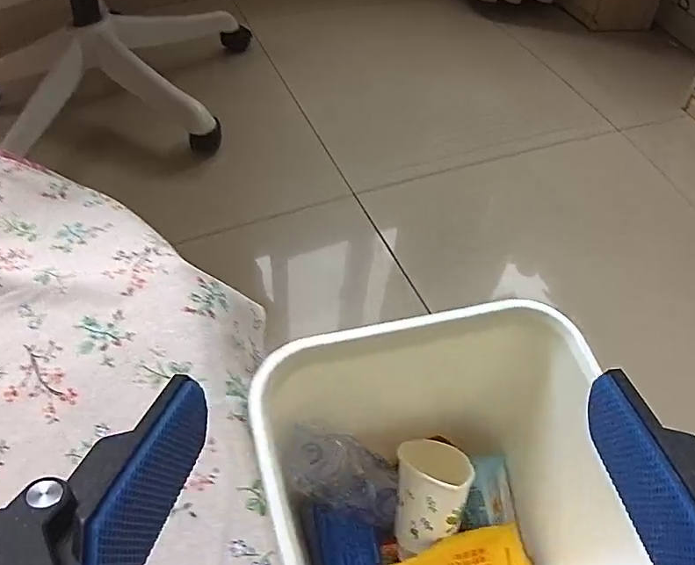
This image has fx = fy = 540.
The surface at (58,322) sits 332 mm from the camera.
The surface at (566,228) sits 801 mm from the camera.
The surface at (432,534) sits 404 mm from the camera.
